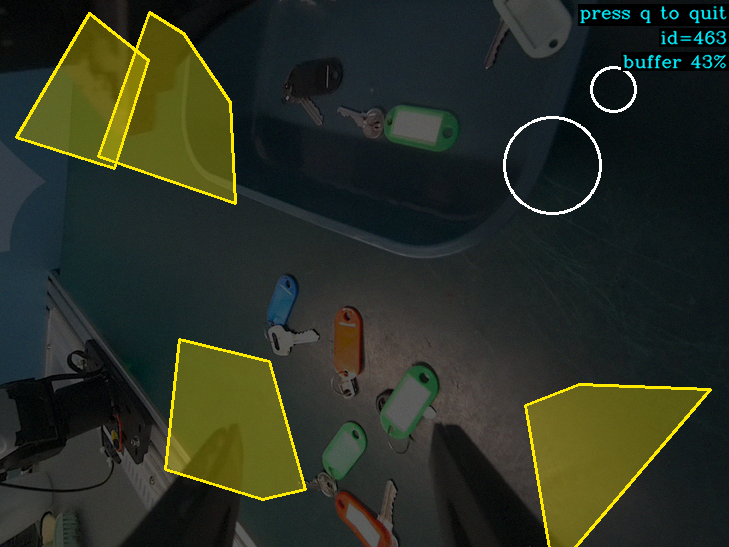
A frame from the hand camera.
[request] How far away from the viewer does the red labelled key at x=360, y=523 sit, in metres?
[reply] About 0.268m.
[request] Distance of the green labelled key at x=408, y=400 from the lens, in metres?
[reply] About 0.235m.
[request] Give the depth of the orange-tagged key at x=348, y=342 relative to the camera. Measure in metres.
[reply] About 0.261m.
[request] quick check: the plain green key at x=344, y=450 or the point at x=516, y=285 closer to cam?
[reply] The point at x=516, y=285.
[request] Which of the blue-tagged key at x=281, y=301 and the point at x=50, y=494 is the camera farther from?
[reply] The point at x=50, y=494.
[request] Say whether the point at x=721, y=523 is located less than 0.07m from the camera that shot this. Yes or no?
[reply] No.
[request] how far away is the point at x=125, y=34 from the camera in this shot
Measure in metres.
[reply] About 0.114m.
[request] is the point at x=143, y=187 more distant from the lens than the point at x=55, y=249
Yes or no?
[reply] No.
